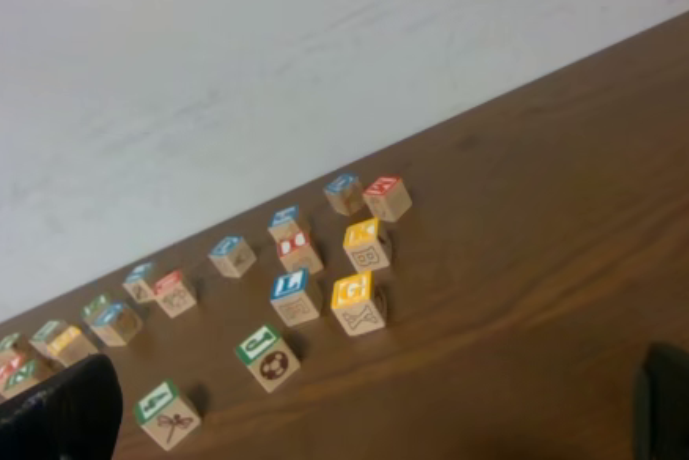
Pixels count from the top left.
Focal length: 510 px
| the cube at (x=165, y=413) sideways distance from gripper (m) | left 0.141 |
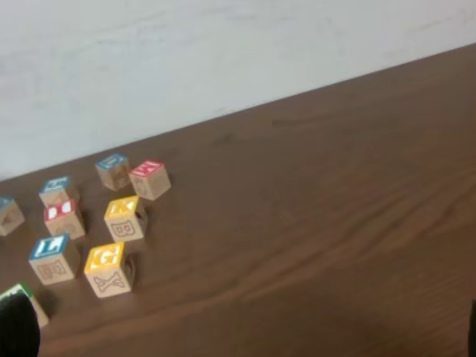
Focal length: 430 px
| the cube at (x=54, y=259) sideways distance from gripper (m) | left 0.167 |
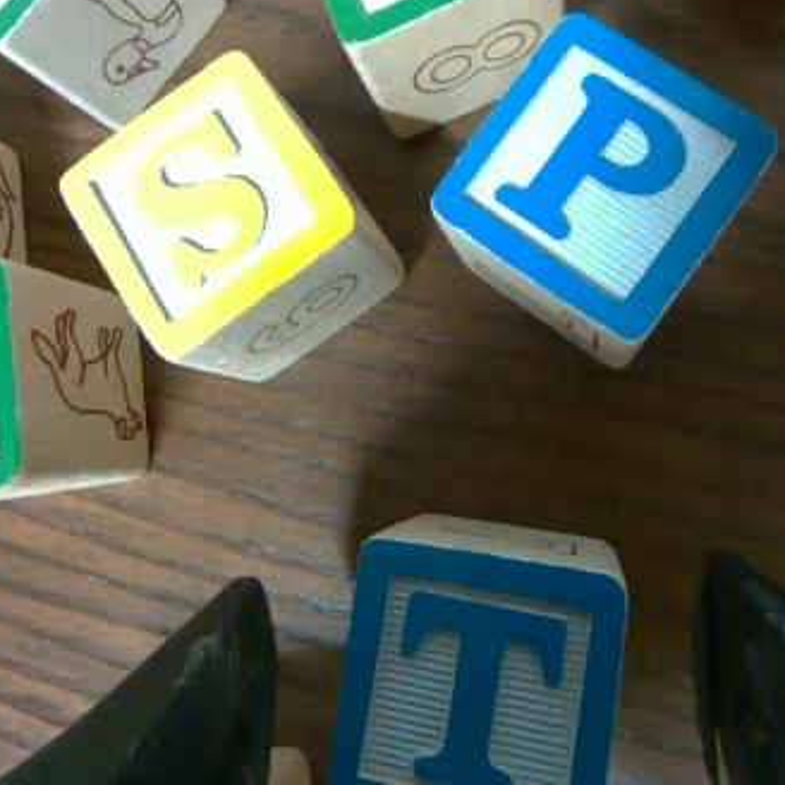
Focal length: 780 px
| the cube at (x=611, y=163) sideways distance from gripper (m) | right 0.017 |
